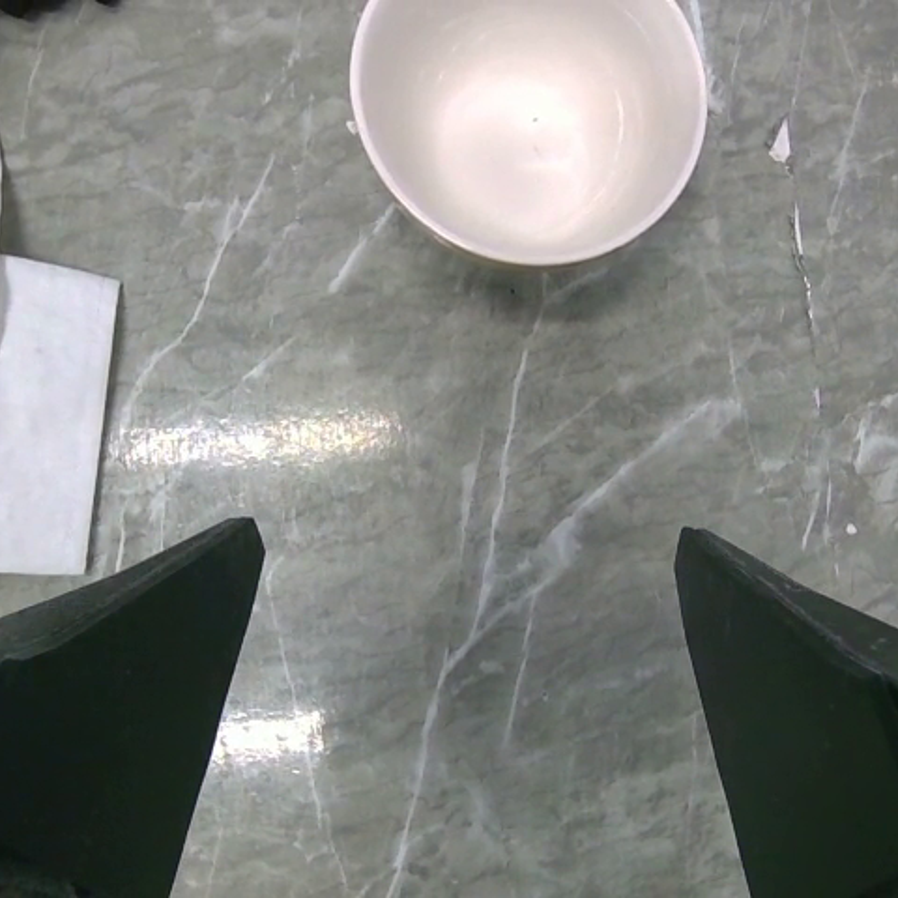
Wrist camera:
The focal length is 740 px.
(1) teleop check: sideways distance from claw to the white cloth at (25, 504)?
Solution: I'd say 15.7 centimetres left.
(2) How far must you still advance to be level with the white bowl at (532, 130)?
Solution: 19.9 centimetres.
(3) Would you need to slide right to line up with the white bowl? Reply YES or NO.
Solution: YES
(4) what's the forward distance to the white cloth at (25, 504) from the fingertips along the approach axis
Solution: Something like 6.2 centimetres.
